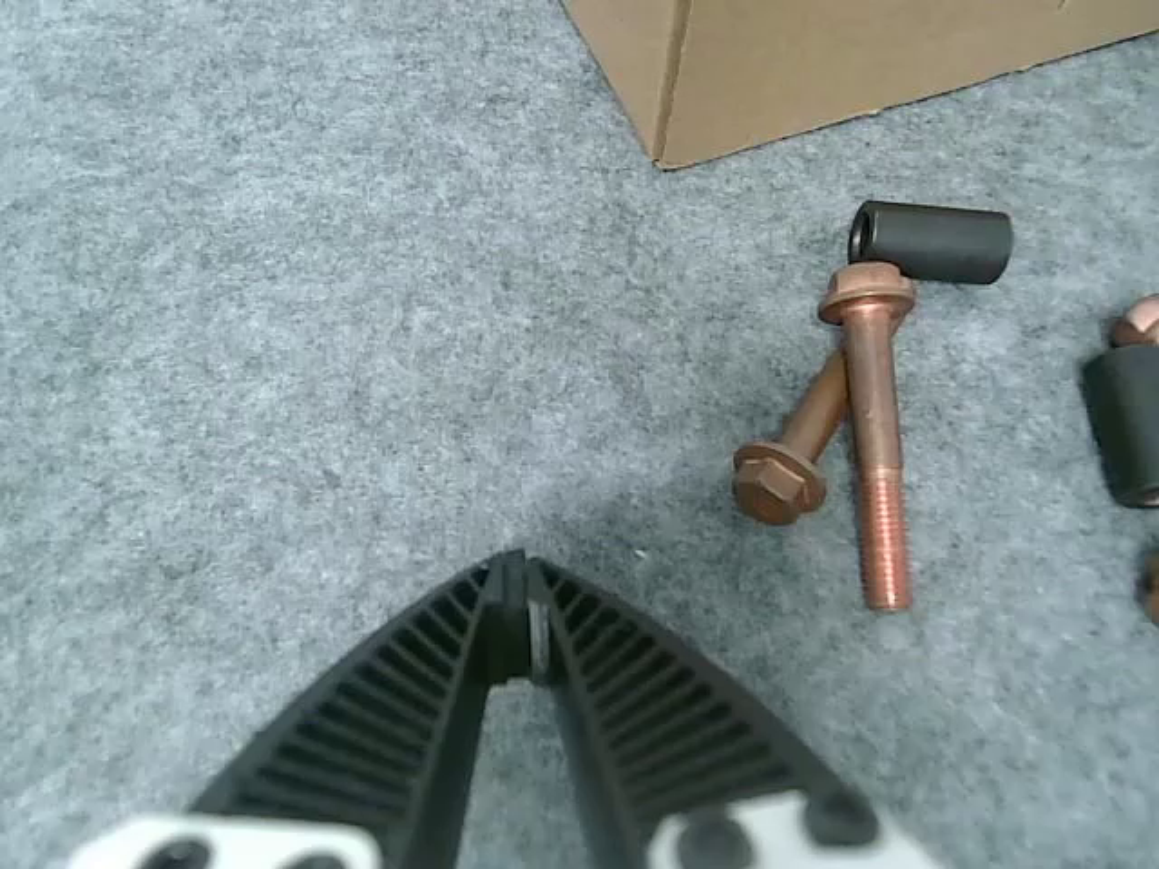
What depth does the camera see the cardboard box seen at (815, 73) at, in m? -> Roughly 0.198 meters
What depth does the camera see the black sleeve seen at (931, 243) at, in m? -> Roughly 0.198 meters
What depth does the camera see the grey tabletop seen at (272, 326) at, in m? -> Roughly 0.196 meters
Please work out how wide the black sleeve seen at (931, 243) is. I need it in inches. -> Roughly 0.7 inches
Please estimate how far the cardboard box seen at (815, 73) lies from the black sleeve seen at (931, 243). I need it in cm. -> Roughly 5.0 centimeters
